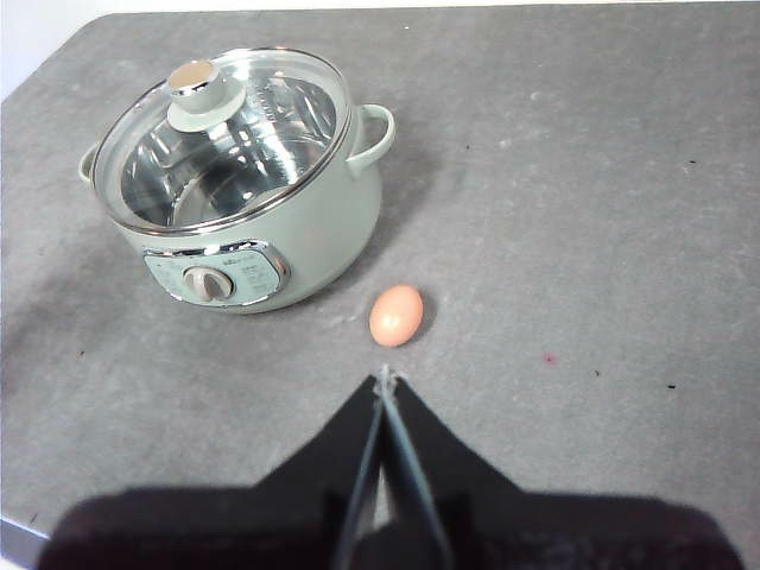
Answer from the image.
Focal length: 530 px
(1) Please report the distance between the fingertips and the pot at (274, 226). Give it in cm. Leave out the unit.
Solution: 31.0
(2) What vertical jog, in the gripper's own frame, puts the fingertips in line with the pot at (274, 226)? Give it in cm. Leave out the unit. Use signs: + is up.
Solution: -3.8
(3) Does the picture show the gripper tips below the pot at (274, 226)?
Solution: yes
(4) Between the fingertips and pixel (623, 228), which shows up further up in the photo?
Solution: pixel (623, 228)
